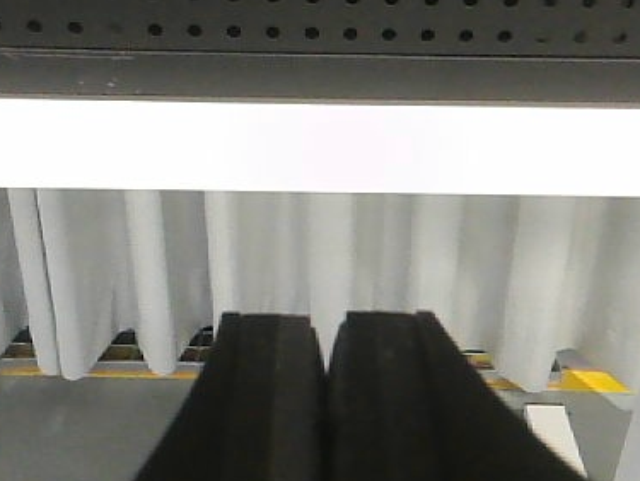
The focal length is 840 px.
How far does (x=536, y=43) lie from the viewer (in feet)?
1.126

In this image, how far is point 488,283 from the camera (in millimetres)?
1331

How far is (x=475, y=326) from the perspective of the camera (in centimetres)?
138.8

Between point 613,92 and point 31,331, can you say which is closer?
point 613,92

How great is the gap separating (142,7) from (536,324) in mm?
1096

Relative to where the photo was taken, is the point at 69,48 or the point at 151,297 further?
the point at 151,297

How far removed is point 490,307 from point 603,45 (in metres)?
1.045

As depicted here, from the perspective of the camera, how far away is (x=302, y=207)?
1.237 meters

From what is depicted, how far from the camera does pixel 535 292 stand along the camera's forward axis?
4.230 ft

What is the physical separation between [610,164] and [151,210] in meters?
0.926

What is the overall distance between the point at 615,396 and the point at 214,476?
56.57 inches

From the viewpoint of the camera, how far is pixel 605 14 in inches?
13.22

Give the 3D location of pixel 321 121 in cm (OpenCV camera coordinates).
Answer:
(0.1, -5.0, 35.5)

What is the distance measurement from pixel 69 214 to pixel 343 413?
1.173 m

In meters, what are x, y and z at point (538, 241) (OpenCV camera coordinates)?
(0.319, 0.001, 1.239)

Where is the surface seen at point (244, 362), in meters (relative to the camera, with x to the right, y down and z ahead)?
(-0.009, 0.014, 0.103)

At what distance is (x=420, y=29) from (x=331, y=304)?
987 mm

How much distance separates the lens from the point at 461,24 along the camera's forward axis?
33.8cm

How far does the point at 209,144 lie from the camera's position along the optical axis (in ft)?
1.150

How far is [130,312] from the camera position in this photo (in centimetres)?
137.8

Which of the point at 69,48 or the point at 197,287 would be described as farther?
the point at 197,287
